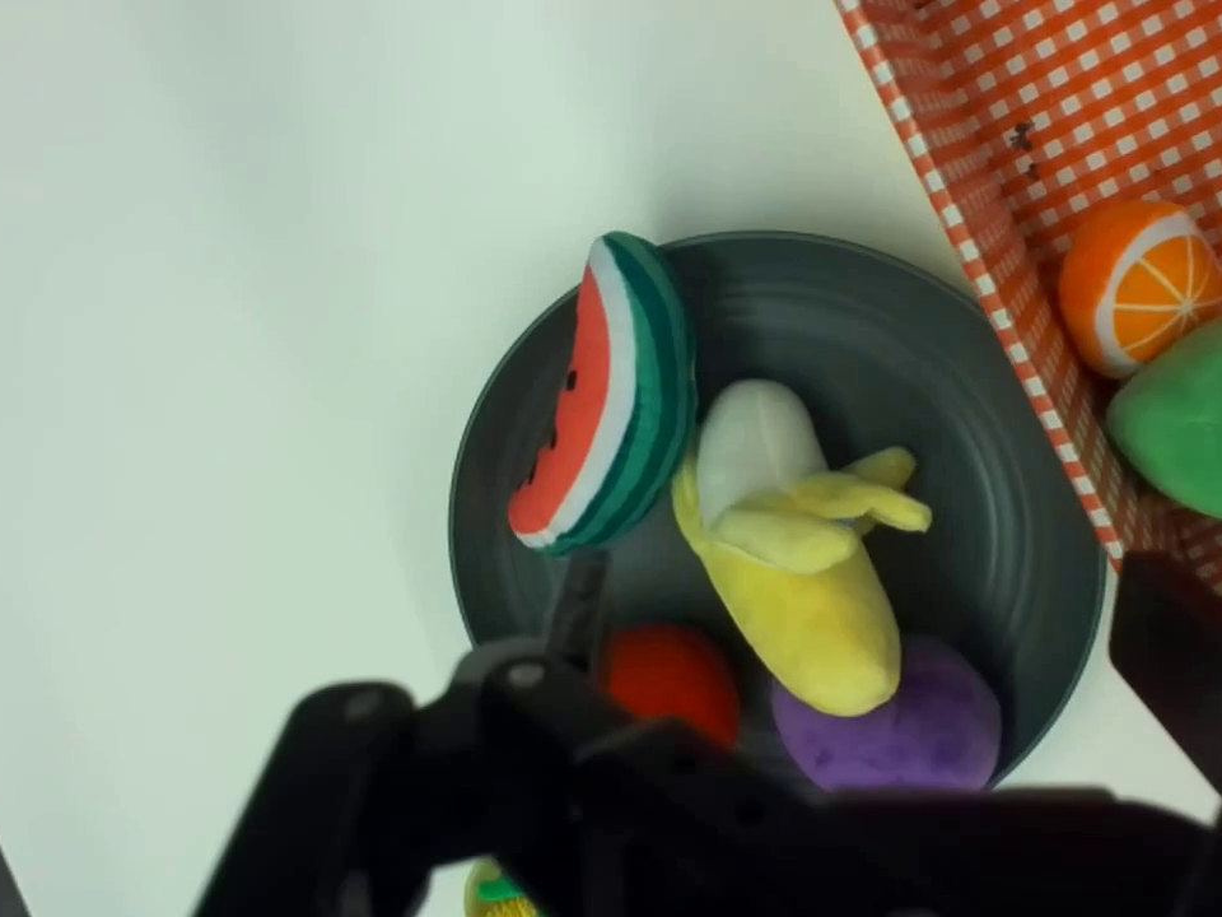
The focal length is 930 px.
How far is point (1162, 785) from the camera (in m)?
0.386
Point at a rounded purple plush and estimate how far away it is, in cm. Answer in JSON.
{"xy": [942, 726], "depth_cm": 33.2}
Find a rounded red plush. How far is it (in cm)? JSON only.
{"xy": [668, 682], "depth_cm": 35.6}
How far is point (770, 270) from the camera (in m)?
0.344
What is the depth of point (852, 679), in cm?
30.3
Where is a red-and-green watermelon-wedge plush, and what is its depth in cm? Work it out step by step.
Location: (624, 395)
Endpoints: (564, 386), (693, 427)
Span in pixels = sqrt((693 - 564)^2 + (427 - 386)^2) = 135 px
True span: about 4.7 cm
Distance from the camera = focal length * true span / span in pixels = 930 * 4.7 / 135 = 32.4 cm
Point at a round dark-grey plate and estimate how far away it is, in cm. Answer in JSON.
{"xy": [980, 510], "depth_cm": 36.2}
